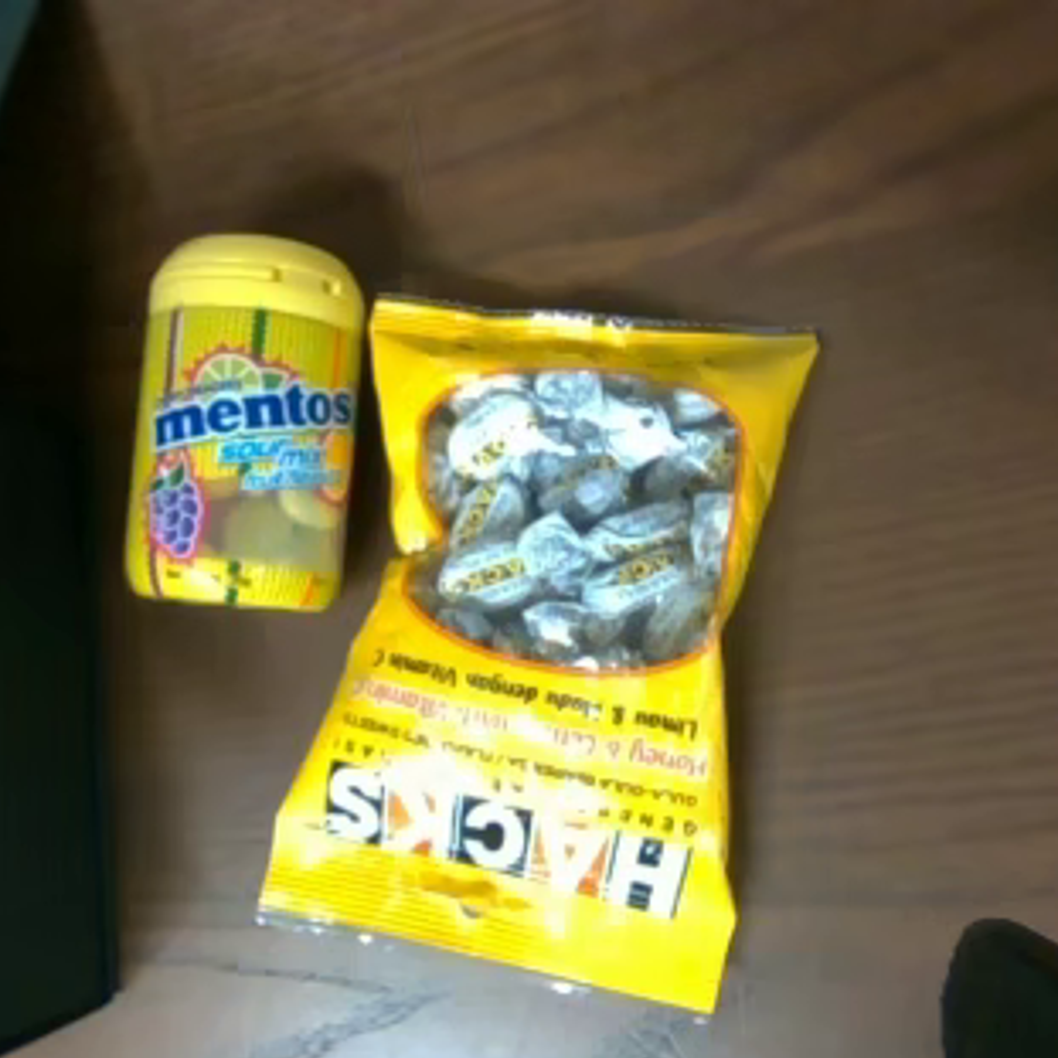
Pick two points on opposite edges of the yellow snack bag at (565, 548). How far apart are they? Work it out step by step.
True span ≈ 15.9 cm
Opposite edges: (489, 957), (609, 319)
Apparent span = √((609 − 489)² + (957 − 319)²) = 649 px
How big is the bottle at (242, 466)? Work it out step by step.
True span ≈ 9.0 cm
Opposite edges: (227, 602), (267, 240)
Apparent span = √((267 − 227)² + (602 − 240)²) = 364 px
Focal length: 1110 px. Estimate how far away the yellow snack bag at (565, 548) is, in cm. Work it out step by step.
Depth = focal length × true span / apparent span = 1110 × 15.9 / 649 = 27.2 cm
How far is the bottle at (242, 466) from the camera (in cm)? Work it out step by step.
Depth = focal length × true span / apparent span = 1110 × 9.0 / 364 = 27.4 cm
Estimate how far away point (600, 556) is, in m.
0.258
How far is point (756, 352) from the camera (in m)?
0.268
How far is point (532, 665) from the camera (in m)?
0.259
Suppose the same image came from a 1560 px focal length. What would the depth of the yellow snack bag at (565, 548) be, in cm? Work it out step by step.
Depth = focal length × true span / apparent span = 1560 × 15.9 / 649 = 38.2 cm
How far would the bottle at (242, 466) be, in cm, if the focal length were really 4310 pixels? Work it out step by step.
Depth = focal length × true span / apparent span = 4310 × 9.0 / 364 = 106.6 cm
